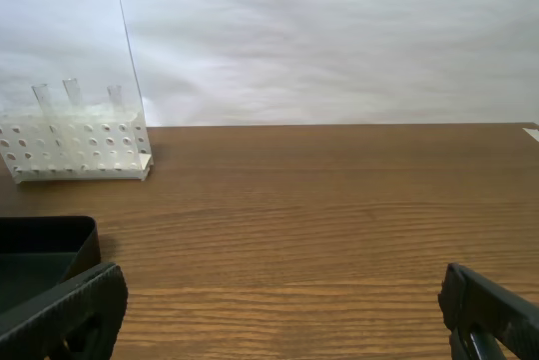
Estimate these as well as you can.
Starting from the tray at column 24, row 254, which way in the image do you go to reach the rack at column 72, row 149: up or down?
(a) down
(b) up
Answer: b
Relative to the gripper, is the tray at column 24, row 254 positioned on the left or the right in this image?
(a) left
(b) right
Answer: a
Would the gripper's fingertips be past the tray at column 24, row 254 after a 3 in push forward?
(a) No
(b) Yes
Answer: a
In which horizontal direction in the image should the gripper be moved to increase its clearance from the rack at column 72, row 149?
(a) right
(b) left
Answer: a
